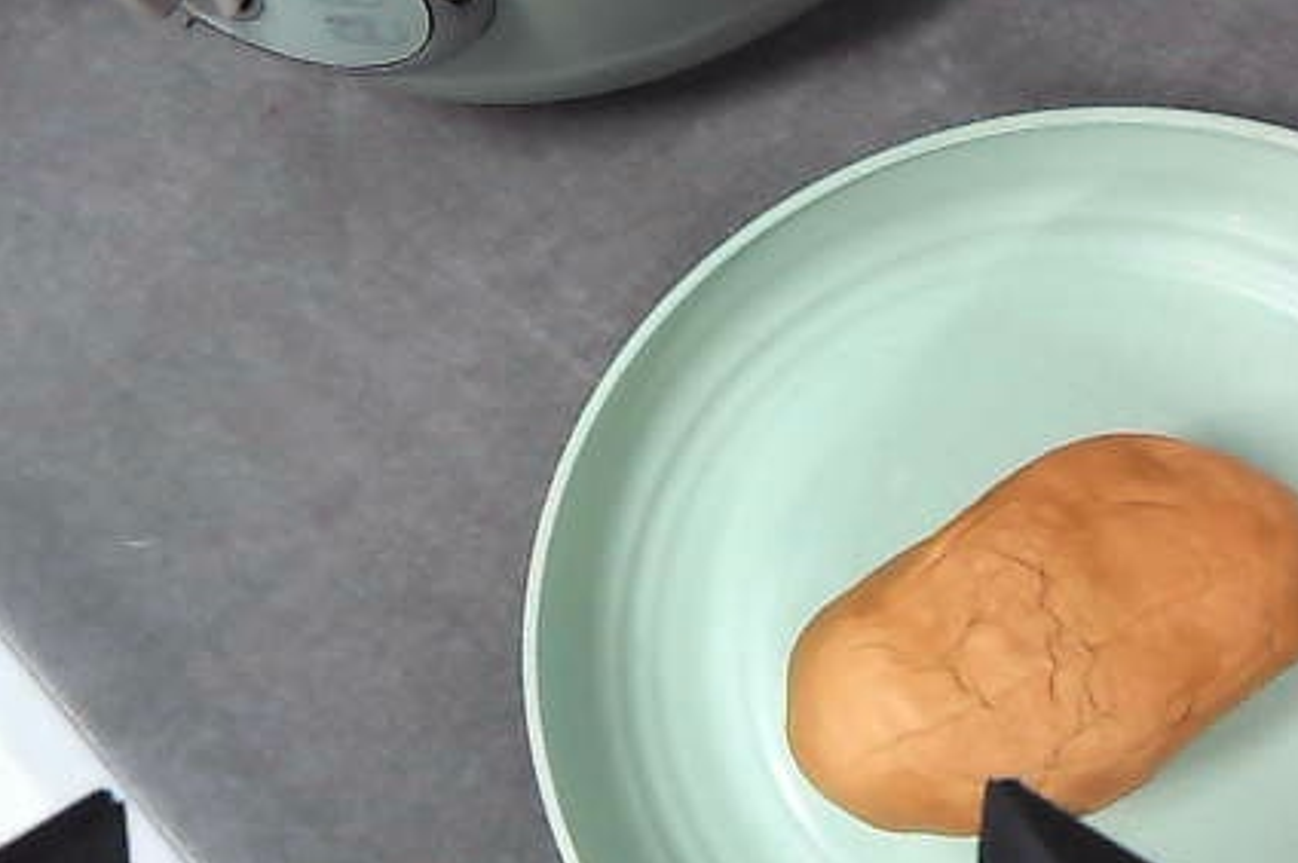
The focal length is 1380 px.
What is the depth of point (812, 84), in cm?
31.7
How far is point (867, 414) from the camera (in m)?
0.29
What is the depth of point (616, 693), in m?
0.28
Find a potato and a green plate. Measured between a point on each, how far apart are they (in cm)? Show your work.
Potato: at (1131, 579), depth ≈ 21.6 cm
Green plate: at (1008, 289), depth ≈ 28.1 cm
Offset in the image plane ≈ 5.5 cm
Depth offset = 28.1 − 21.6 = 6.5 cm
Total distance = √(offset in the image plane² + depth offset²) = √(5.5² + 6.5²) = 8.5 cm
